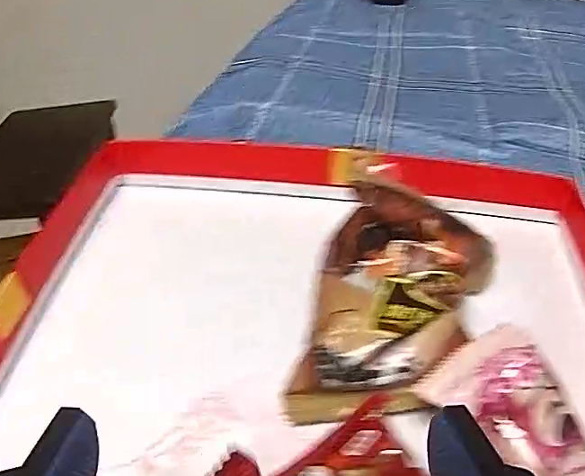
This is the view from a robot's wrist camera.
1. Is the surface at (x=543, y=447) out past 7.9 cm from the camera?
yes
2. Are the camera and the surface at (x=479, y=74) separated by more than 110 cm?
no
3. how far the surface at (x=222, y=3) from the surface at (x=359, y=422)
154.6 cm
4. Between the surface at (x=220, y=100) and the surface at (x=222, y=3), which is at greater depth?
the surface at (x=222, y=3)
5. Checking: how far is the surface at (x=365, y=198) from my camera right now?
20.8 cm
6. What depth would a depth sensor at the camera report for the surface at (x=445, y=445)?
10.0 cm
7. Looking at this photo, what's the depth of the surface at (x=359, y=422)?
16.7 cm
